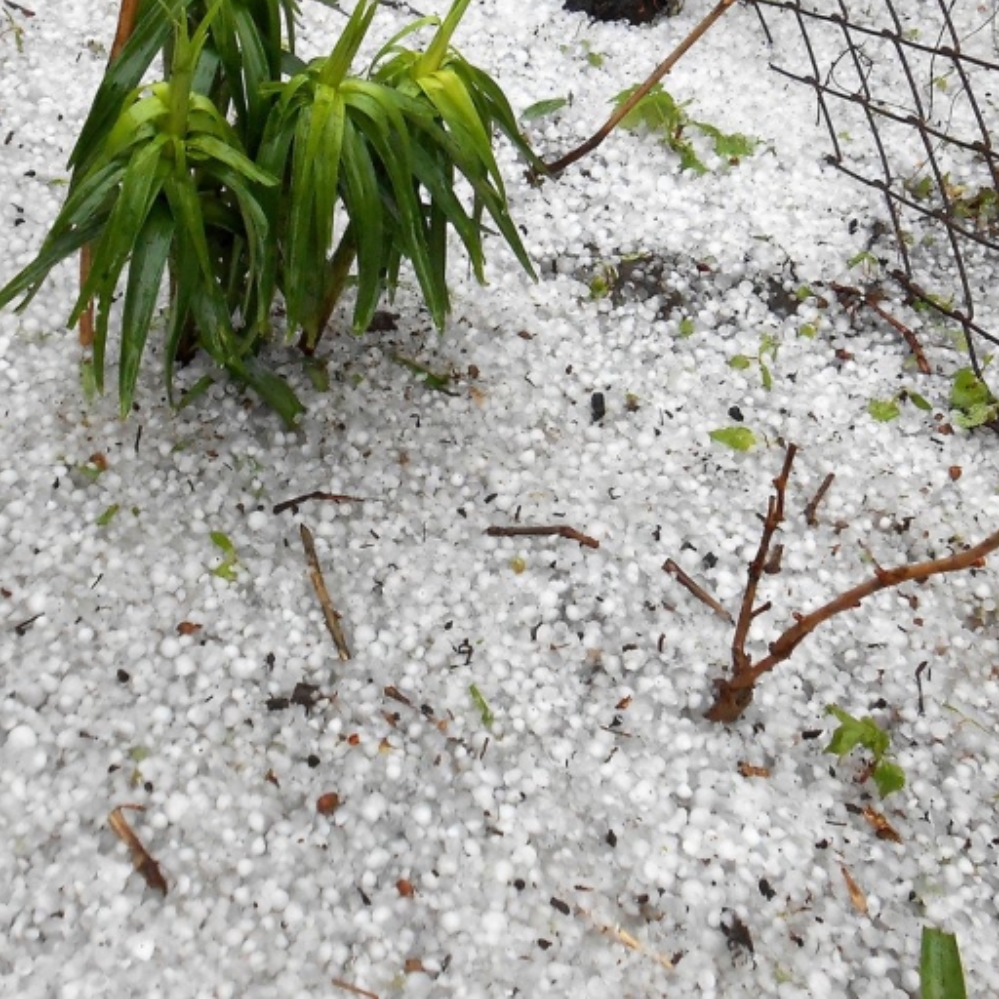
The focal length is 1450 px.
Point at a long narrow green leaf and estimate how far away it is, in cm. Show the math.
Position in the image: (143, 295)
Opposite edges: (123, 414), (160, 201)
Size in the image = sqrt((160 - 123)^2 + (414 - 201)^2) = 216 px
Physical size ≈ 15.4 cm
Distance = focal length * physical size / size in the image = 1450 * 15.4 / 216 = 103.4 cm
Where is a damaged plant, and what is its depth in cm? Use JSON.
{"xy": [266, 164], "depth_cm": 104.4}
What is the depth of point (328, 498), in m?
1.22
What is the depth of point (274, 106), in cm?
106.4
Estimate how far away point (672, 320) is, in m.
1.42
